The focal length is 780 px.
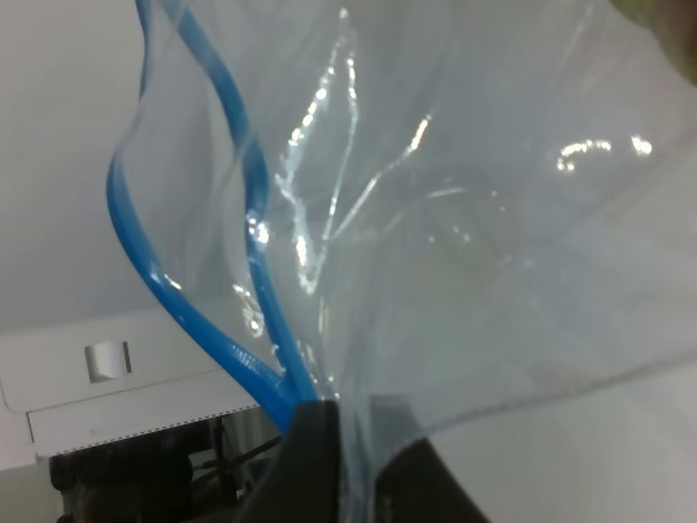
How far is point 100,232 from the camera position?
836 millimetres

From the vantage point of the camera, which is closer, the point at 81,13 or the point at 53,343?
the point at 81,13

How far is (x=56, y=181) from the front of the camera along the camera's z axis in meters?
0.792

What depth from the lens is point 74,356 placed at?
132.1cm

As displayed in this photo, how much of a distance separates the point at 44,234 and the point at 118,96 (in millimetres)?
173

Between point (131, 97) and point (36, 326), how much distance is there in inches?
11.63

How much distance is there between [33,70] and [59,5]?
0.219 feet

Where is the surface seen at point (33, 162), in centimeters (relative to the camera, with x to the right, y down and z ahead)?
(-31.5, -9.8, 77.5)

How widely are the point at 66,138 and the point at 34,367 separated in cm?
67.1

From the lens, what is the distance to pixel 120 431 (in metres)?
1.423

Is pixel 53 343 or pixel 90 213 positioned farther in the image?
pixel 53 343

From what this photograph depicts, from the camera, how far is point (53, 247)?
2.724 feet

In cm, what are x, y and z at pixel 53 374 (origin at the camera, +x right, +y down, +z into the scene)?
(-50.4, 19.3, 133.1)

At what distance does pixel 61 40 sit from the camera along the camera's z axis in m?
0.724

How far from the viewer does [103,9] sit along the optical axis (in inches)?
28.27

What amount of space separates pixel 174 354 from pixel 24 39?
0.743 metres

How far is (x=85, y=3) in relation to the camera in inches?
28.03

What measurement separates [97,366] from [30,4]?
775mm

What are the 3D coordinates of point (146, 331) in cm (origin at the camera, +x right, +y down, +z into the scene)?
(-34.5, 11.9, 132.3)

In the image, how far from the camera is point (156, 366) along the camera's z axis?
1367 millimetres
